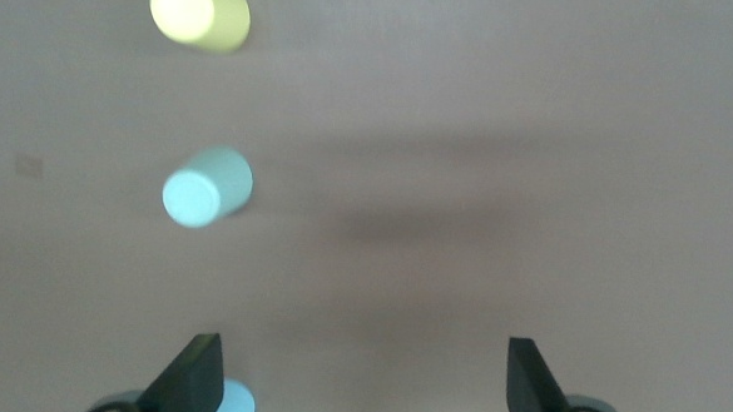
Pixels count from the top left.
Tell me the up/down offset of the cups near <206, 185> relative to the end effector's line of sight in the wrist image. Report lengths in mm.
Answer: Up by 12mm.
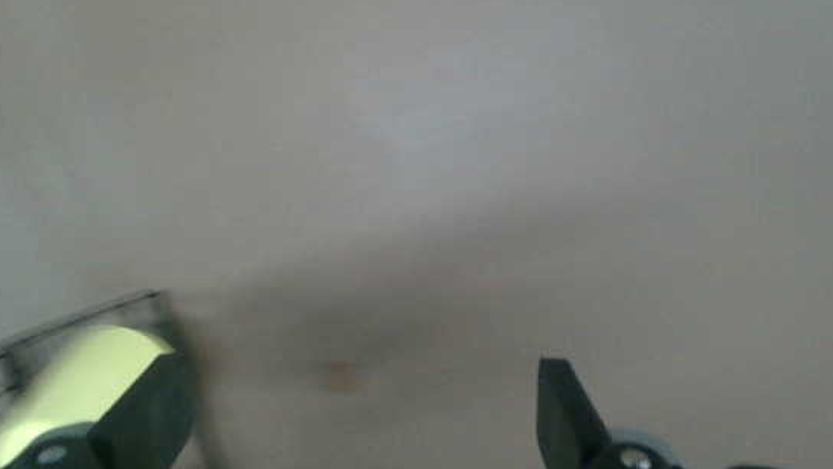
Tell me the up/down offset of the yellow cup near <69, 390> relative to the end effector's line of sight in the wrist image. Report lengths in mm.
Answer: Down by 88mm.
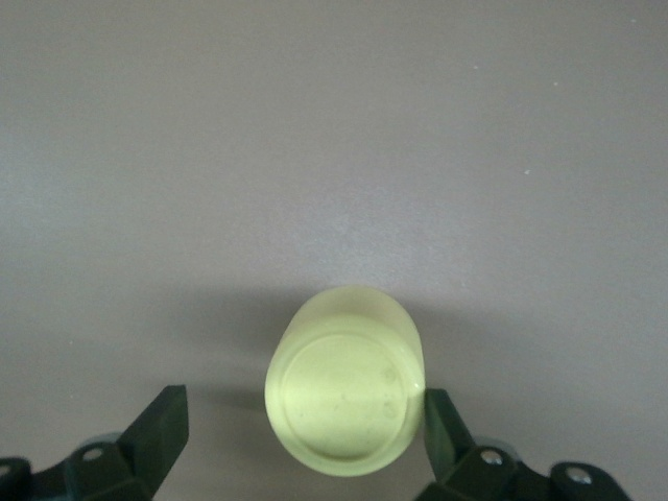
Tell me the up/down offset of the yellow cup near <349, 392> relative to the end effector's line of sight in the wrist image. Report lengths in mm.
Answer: Up by 15mm.
